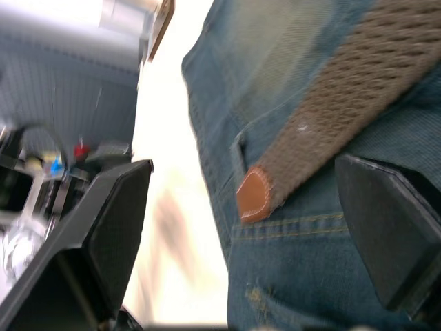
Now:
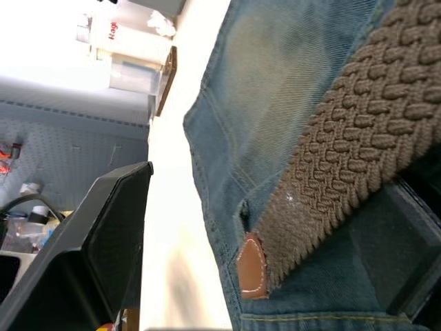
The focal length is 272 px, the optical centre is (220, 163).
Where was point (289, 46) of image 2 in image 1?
out of view
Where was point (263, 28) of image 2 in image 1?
out of view
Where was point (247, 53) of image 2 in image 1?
out of view
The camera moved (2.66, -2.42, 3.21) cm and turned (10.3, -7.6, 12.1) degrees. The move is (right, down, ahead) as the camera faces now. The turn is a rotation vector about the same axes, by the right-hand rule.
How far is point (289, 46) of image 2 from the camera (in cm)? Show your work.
In image 1: out of view, so can't triangulate
Depth by eye ≈ 16.3 cm
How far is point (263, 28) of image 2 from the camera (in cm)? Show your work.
In image 1: out of view, so can't triangulate
Depth by eye ≈ 20.4 cm
